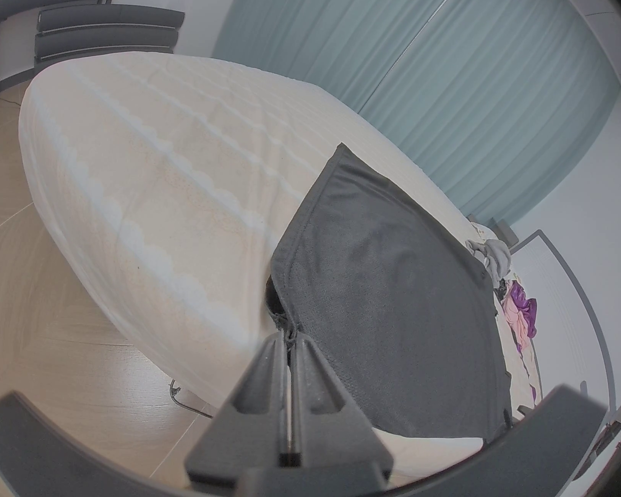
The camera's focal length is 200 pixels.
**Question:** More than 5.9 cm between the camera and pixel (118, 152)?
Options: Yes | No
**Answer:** Yes

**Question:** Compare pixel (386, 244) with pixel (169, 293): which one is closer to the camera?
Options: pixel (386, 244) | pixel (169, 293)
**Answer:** pixel (169, 293)

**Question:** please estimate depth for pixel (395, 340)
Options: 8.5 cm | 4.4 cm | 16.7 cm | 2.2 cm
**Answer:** 16.7 cm

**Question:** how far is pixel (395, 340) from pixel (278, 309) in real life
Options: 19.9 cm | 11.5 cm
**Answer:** 11.5 cm

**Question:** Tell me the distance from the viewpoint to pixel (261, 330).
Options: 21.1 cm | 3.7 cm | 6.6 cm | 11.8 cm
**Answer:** 11.8 cm

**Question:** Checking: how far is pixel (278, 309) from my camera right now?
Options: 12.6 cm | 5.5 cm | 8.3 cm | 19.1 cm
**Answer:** 12.6 cm

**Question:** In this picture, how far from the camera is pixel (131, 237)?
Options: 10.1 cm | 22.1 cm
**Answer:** 10.1 cm

